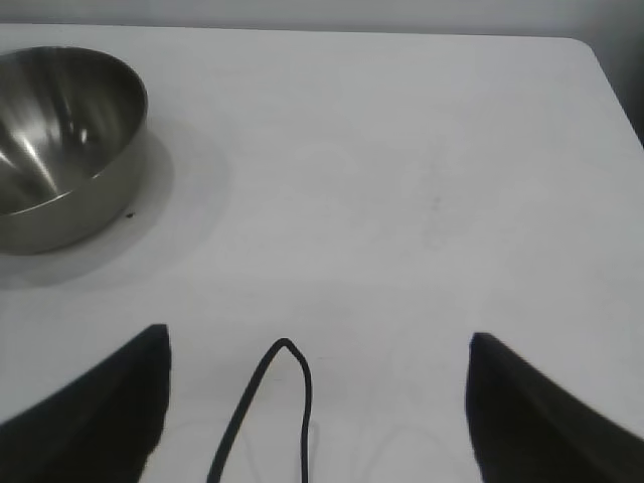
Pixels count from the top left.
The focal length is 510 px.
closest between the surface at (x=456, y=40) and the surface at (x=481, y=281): the surface at (x=481, y=281)
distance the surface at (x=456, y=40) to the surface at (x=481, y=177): 237 millimetres
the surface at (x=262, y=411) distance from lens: 324 millimetres
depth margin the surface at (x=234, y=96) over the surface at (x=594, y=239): 147 millimetres
